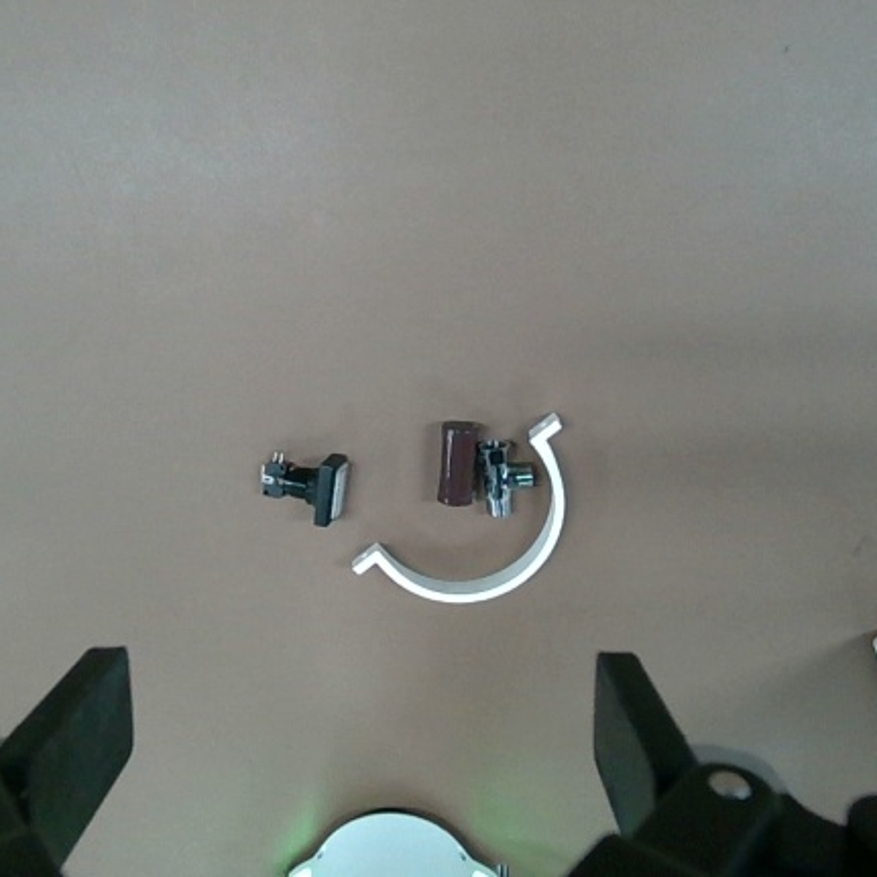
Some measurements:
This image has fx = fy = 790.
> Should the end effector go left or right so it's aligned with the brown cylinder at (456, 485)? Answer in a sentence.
The lateral correction needed for the brown cylinder at (456, 485) is to the right.
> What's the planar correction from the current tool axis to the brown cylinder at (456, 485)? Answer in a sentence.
The in-plane displacement from the gripper axis to the brown cylinder at (456, 485) amounts to 4.4 centimetres to the right and 4.2 centimetres down.
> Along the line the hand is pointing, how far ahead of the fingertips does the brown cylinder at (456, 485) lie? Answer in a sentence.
The brown cylinder at (456, 485) lies ahead of the gripper tips, along the gripper axis, by 43.1 centimetres.
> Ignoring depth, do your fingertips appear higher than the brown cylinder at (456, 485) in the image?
No.
